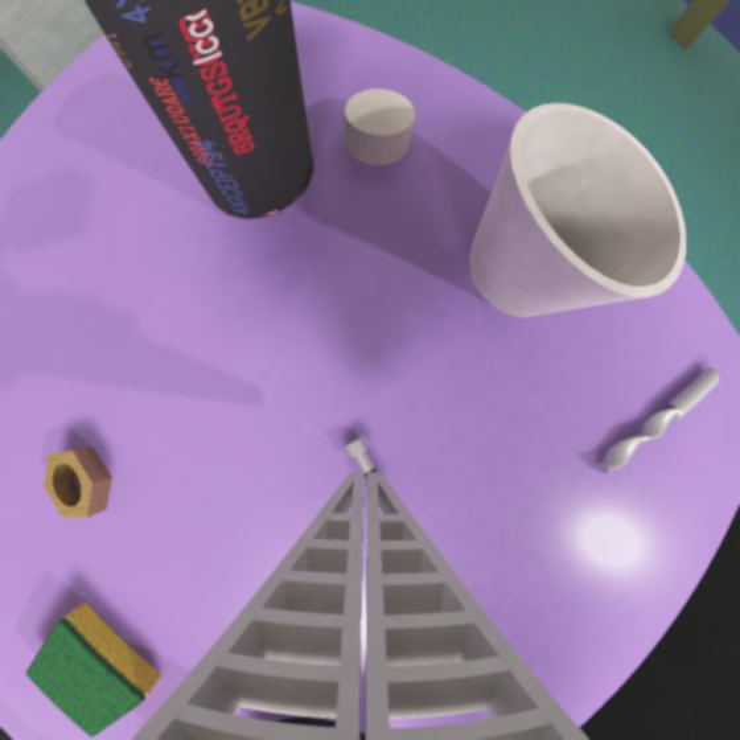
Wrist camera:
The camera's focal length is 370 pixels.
How far is pixel x=142, y=253 to the nut seen at x=66, y=486?
A: 0.060 m B: 0.125 m C: 0.258 m D: 0.534 m
Answer:
B: 0.125 m
nearer the camera? the bolt seen at x=360, y=453 or the can seen at x=221, y=93
A: the can B: the bolt
Answer:
A: the can
So how far away from us is the cap seen at x=378, y=126 in this picture?
A: 0.140 m B: 0.067 m
Answer:
A: 0.140 m
I want to know how far the cup seen at x=584, y=209 is from the camera.
A: 0.129 m B: 0.195 m
Answer:
A: 0.129 m
